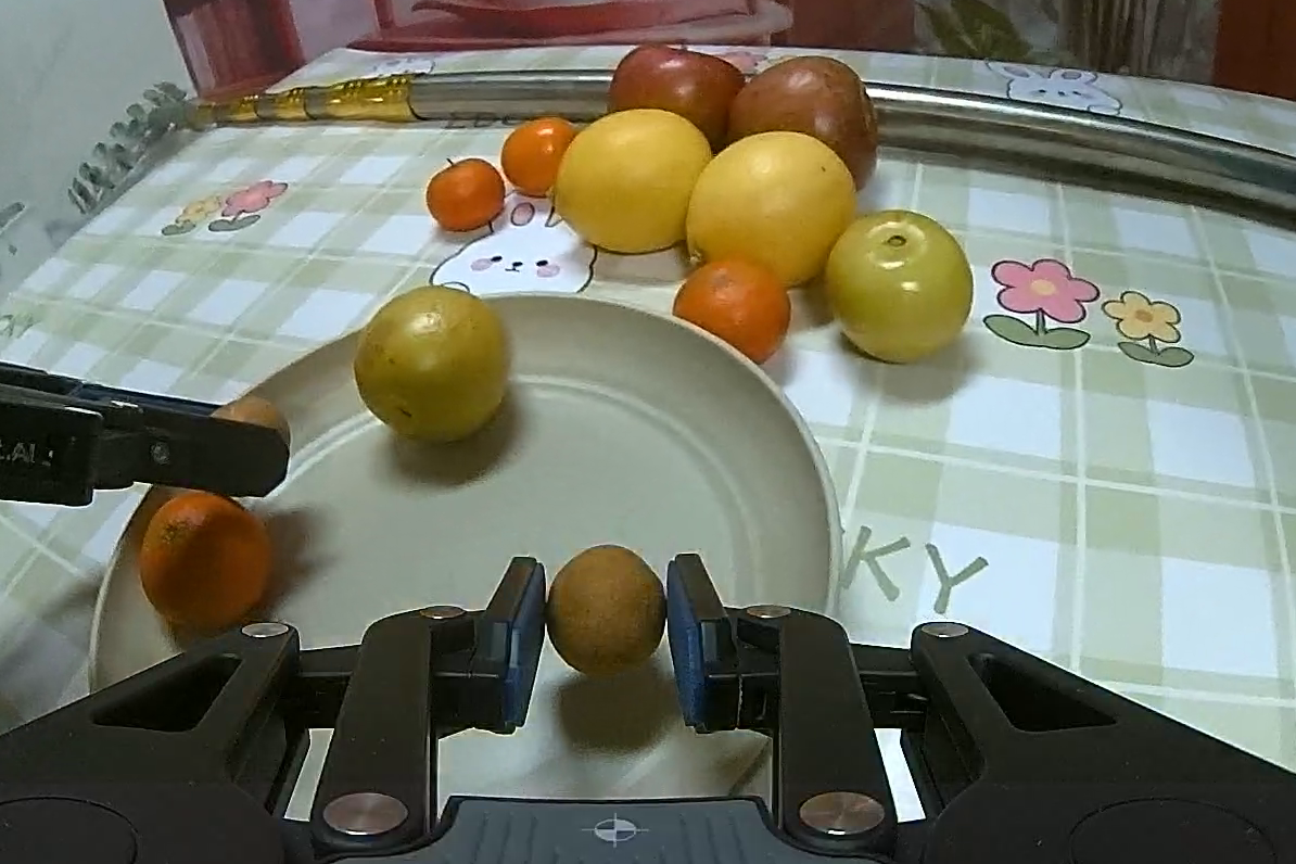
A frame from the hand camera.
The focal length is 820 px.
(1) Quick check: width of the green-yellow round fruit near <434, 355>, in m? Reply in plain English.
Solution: Edge to edge, the green-yellow round fruit near <434, 355> spans 0.045 m.
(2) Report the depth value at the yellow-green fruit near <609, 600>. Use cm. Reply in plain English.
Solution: Measured from the camera, the yellow-green fruit near <609, 600> is 13.5 cm away.
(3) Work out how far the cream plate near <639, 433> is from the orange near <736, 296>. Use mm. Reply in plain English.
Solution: The cream plate near <639, 433> and the orange near <736, 296> are 52 mm apart.
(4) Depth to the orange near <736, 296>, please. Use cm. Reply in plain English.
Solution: The z-distance from the camera to the orange near <736, 296> is 24.6 cm.
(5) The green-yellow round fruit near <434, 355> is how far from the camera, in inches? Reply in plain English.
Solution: The estimated depth of the green-yellow round fruit near <434, 355> from the camera is 8.8 in.
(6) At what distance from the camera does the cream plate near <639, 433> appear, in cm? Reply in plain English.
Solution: Seen from the camera, the cream plate near <639, 433> lies at a depth of 23.8 cm.
